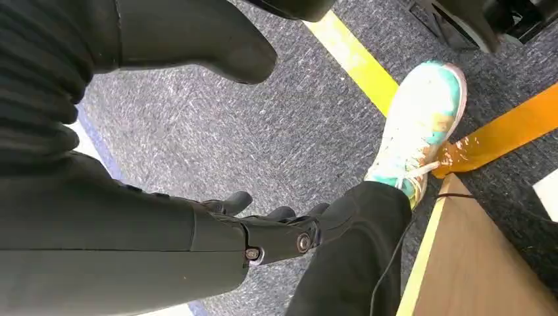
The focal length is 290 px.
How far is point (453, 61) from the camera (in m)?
0.530
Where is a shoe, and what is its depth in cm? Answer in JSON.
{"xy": [427, 108], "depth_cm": 46.8}
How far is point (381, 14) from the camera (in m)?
0.578
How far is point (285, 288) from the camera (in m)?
0.899
